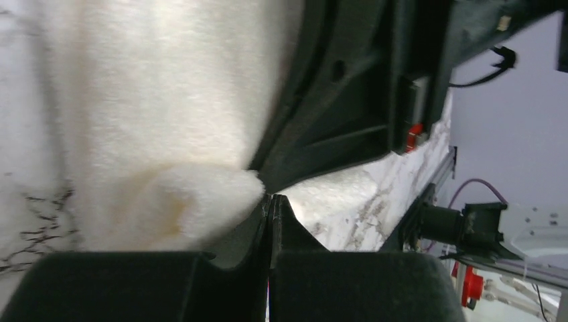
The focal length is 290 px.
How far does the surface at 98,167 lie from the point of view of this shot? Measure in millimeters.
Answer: roughly 99 millimeters
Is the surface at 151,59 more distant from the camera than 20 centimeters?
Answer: no
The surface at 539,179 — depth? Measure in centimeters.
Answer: roughly 64.6 centimeters
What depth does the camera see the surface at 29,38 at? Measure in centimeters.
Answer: roughly 9.3 centimeters
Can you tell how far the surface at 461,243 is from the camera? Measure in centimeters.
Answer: roughly 46.4 centimeters
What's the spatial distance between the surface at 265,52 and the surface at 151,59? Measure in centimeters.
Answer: roughly 6.4 centimeters
